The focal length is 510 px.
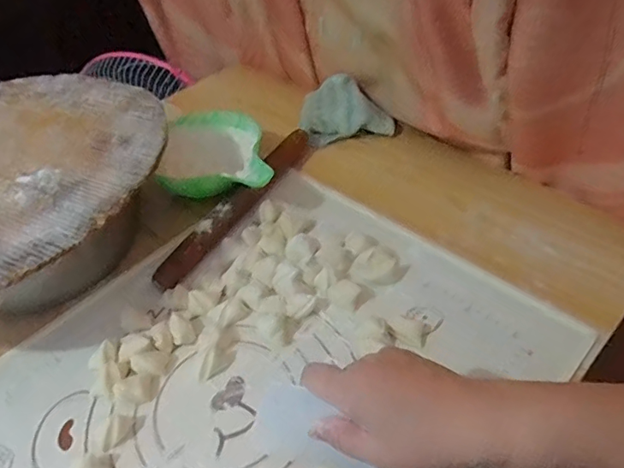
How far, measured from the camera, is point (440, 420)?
290 millimetres

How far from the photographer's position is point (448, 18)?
533 mm

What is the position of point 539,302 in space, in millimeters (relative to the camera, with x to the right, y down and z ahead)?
(214, 65, 484)

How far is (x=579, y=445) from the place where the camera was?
288 millimetres

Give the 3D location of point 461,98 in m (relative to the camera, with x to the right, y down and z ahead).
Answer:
(0.168, -0.151, 0.575)

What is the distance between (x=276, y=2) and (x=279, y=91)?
0.127 meters

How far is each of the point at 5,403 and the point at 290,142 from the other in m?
0.443

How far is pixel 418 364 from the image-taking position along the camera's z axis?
324 millimetres

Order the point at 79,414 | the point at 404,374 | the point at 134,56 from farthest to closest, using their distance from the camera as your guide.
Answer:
the point at 134,56 → the point at 79,414 → the point at 404,374

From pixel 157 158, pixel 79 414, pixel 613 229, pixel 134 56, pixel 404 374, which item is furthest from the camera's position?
pixel 134 56

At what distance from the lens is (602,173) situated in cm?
55.1

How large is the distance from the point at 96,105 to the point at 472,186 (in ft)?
1.451

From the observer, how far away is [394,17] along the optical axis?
599mm

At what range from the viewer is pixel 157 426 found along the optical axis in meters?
0.422

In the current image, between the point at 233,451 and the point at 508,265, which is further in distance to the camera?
the point at 508,265

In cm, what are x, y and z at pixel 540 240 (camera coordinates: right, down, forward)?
(24.1, 0.7, 54.2)

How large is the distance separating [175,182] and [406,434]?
38.2cm

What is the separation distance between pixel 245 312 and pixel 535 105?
0.358 metres

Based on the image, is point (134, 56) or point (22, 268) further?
point (134, 56)

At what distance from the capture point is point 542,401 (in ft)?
1.003

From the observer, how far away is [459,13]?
20.29 inches

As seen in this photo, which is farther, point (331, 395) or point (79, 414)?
point (79, 414)

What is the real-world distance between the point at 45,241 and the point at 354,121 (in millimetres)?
425
